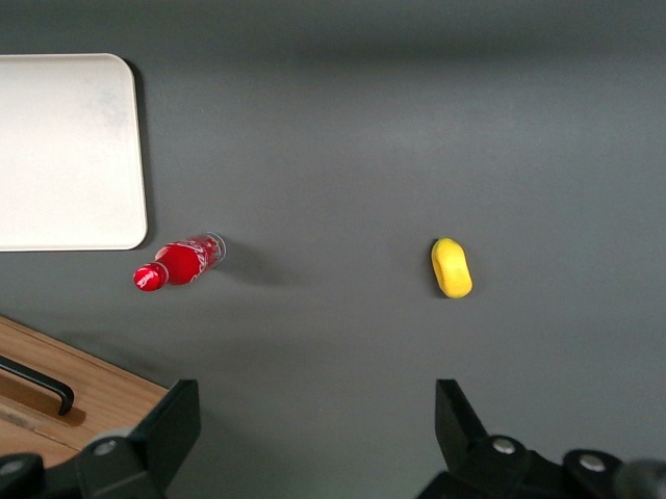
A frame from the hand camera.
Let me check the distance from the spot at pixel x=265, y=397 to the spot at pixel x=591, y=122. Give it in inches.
They're about 24.5 in apart.

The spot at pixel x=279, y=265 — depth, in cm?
It's 58.6 cm away.

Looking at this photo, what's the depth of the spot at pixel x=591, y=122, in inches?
I'd say 21.8 in.

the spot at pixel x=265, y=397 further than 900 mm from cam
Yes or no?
No.

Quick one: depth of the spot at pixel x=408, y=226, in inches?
22.7 in, roughly.

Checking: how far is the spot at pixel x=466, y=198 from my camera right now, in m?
Roughly 0.570 m.

